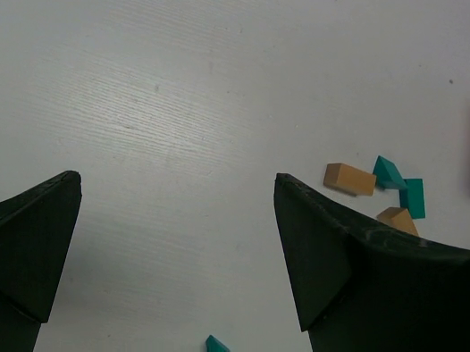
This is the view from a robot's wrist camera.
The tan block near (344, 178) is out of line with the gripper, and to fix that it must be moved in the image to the left.
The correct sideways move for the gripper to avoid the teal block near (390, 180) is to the left.
